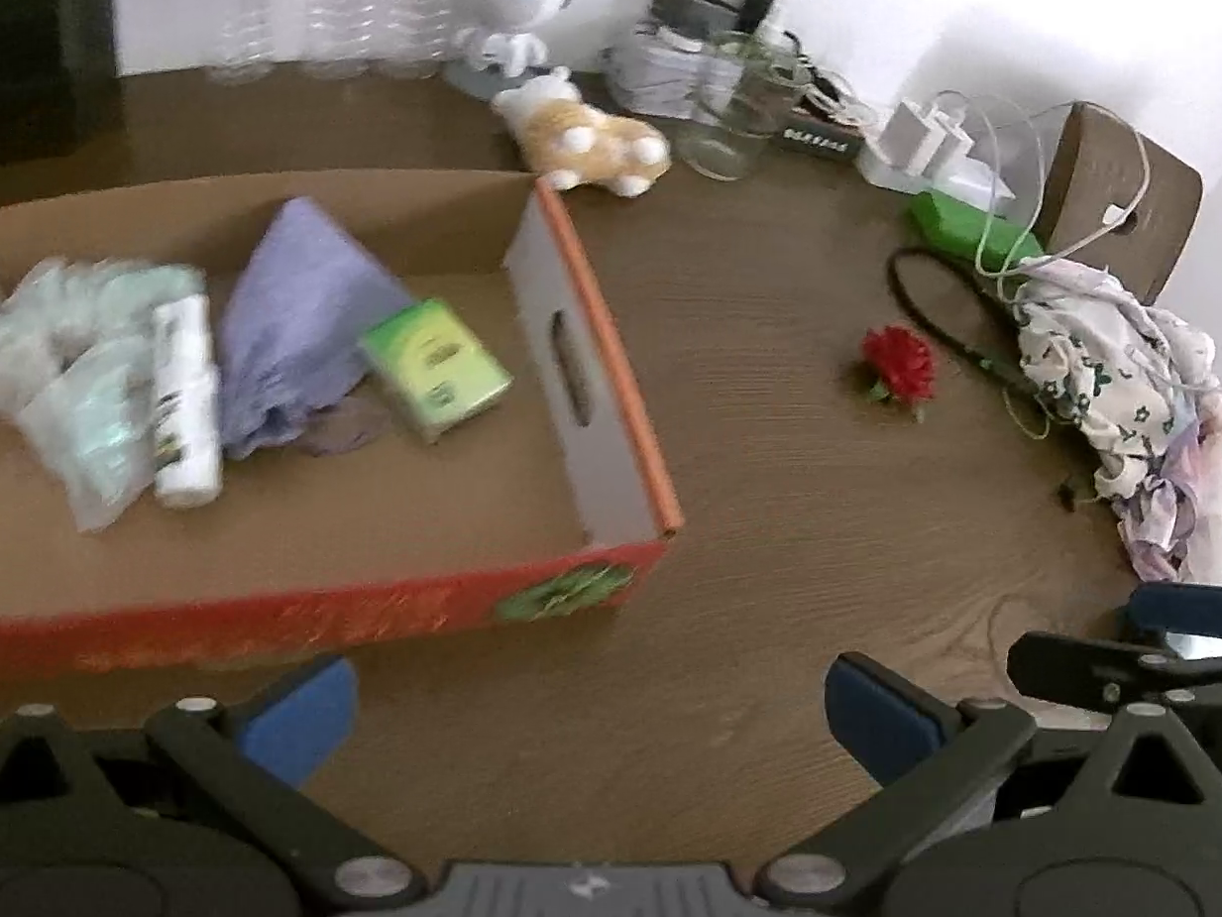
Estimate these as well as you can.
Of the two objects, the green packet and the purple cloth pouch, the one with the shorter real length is the green packet.
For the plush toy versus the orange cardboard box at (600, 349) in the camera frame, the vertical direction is up.
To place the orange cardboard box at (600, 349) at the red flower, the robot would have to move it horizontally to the right in the image.
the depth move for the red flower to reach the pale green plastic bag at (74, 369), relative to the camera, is closer
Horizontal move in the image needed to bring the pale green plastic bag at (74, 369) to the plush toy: right.
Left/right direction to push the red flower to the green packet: left.
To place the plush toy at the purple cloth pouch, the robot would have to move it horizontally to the left in the image.
